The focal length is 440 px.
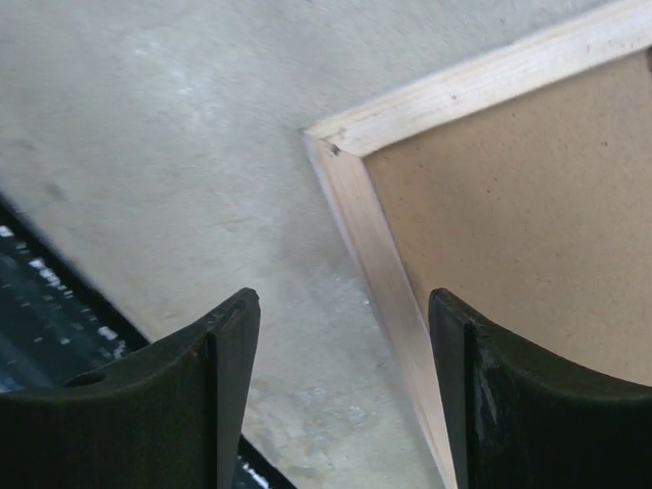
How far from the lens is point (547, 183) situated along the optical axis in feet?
0.50

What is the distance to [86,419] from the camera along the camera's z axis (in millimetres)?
51

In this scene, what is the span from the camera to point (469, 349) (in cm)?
9.7

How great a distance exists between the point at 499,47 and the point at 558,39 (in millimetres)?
21

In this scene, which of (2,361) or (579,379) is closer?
(579,379)

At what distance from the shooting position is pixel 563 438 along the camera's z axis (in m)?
0.05

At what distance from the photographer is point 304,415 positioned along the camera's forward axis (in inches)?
7.96

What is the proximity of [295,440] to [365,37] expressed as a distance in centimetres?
17.5

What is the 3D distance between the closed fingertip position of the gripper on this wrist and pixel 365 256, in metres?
0.03

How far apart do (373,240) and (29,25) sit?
0.14 metres

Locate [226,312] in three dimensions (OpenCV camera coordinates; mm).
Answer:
(-26, 18, 120)

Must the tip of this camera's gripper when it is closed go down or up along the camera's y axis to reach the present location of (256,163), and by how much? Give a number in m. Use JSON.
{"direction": "up", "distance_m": 0.047}

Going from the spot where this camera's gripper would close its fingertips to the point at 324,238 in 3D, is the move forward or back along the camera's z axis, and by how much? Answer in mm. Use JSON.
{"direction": "forward", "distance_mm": 22}

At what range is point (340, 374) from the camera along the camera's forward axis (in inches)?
7.55

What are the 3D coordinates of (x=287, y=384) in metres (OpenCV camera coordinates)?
(-0.017, 0.063, 0.197)

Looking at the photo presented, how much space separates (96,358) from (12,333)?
1.49 inches

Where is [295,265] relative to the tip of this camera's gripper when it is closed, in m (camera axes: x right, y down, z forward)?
(-0.018, -0.009, 0.027)

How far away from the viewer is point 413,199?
0.526 feet

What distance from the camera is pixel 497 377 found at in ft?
0.26

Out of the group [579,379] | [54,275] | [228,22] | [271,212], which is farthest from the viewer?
[54,275]

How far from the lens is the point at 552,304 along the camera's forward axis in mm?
167

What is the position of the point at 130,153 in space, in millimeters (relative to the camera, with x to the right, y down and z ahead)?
(-73, -34, 169)

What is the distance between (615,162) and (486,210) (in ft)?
0.15

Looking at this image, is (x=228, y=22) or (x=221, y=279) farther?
(x=221, y=279)

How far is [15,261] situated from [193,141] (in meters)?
0.10

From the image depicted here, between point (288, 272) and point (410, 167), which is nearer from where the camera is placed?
point (410, 167)

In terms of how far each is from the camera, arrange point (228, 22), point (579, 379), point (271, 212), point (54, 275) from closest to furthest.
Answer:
point (579, 379) < point (228, 22) < point (271, 212) < point (54, 275)
